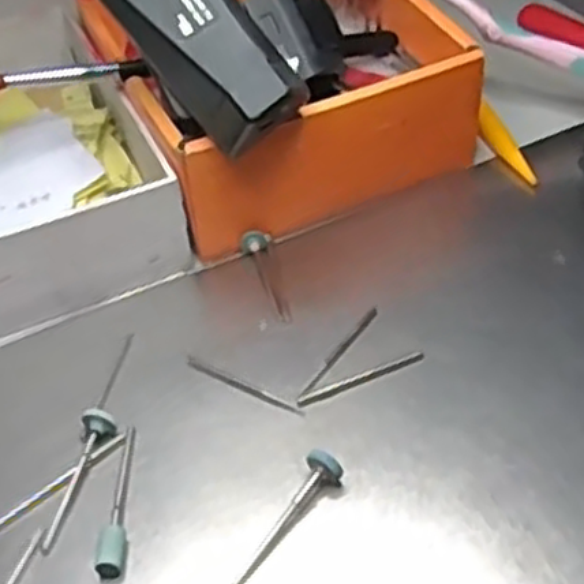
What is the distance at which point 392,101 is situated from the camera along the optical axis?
32.5 centimetres

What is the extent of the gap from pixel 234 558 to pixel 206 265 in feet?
0.395

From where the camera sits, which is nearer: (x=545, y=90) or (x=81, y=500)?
(x=81, y=500)

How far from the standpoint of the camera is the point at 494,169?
370mm

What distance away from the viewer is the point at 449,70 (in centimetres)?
33.1

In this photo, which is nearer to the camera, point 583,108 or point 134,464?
point 134,464

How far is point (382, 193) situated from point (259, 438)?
0.397ft

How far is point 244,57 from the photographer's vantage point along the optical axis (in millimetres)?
278

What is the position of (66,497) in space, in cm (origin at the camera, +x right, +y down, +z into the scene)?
(-6.4, 5.8, 26.5)

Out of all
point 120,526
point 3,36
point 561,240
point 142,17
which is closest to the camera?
point 120,526

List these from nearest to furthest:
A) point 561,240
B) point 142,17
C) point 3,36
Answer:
1. point 142,17
2. point 561,240
3. point 3,36

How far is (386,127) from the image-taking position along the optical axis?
0.330 m

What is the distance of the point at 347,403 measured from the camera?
0.928 feet

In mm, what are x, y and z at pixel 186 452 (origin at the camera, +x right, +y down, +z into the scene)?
(-31, 47, 274)

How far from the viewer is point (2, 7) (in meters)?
0.386

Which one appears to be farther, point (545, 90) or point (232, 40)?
point (545, 90)

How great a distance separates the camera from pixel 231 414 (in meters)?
0.282

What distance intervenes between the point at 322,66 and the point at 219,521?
16.1cm

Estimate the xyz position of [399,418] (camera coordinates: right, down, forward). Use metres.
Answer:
(0.032, 0.038, 0.279)

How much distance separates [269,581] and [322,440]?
47 millimetres

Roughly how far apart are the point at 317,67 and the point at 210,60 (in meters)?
0.058

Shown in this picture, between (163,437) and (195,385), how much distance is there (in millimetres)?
21

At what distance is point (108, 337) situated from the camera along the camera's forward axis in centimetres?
31.2
